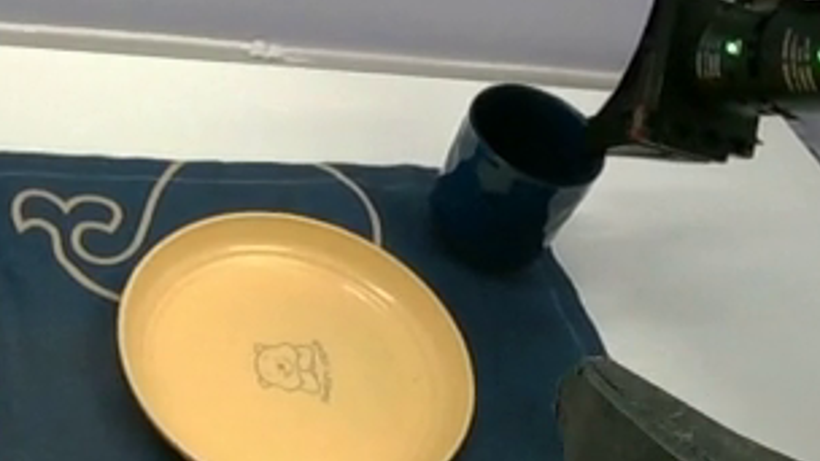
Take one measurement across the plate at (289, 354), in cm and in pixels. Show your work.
Physical size: about 19.7 cm
Opposite edges: (122, 359), (470, 359)
Size in the image = 470 - 122 = 348 px
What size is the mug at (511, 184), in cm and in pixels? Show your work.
Physical size: about 11.6 cm
Opposite edges: (472, 265), (555, 98)
Size in the image = sqrt((555 - 472)^2 + (265 - 98)^2) = 186 px
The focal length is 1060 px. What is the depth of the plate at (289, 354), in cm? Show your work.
Distance from the camera = focal length * physical size / size in the image = 1060 * 19.7 / 348 = 60.0 cm
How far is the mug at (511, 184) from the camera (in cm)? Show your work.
Distance from the camera = focal length * physical size / size in the image = 1060 * 11.6 / 186 = 66.1 cm
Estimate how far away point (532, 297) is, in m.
0.687
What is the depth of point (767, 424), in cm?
67.0
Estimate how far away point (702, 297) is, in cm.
74.1
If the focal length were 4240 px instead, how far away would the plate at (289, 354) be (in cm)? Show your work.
Distance from the camera = focal length * physical size / size in the image = 4240 * 19.7 / 348 = 240.0 cm
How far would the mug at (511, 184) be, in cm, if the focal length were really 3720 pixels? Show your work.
Distance from the camera = focal length * physical size / size in the image = 3720 * 11.6 / 186 = 232.0 cm
